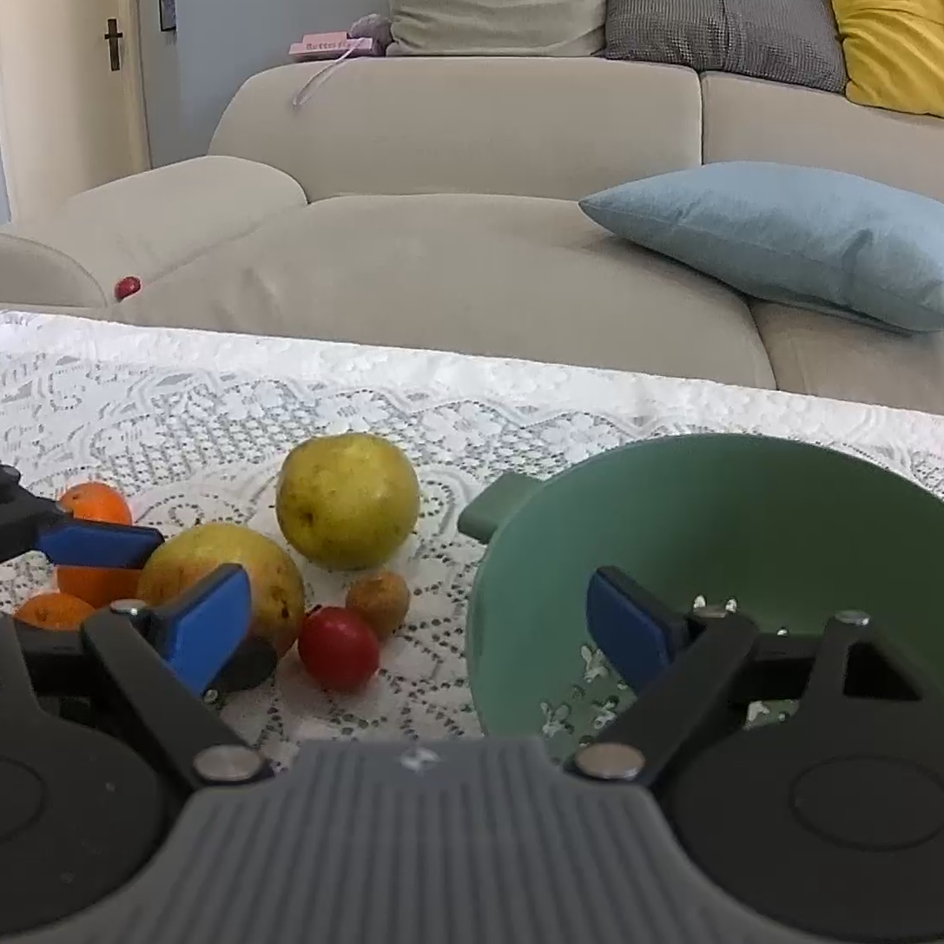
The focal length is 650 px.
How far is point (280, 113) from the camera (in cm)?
121.7
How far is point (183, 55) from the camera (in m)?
1.415
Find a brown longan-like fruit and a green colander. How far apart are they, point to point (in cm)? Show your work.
Brown longan-like fruit: at (378, 601), depth ≈ 25.4 cm
Green colander: at (777, 531), depth ≈ 23.6 cm
Difference across the image ≈ 16.5 cm
Depth difference = 25.4 − 23.6 = 1.8 cm
Total distance = √(difference across the image² + depth difference²) = √(16.5² + 1.8²) = 16.6 cm
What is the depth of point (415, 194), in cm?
116.9
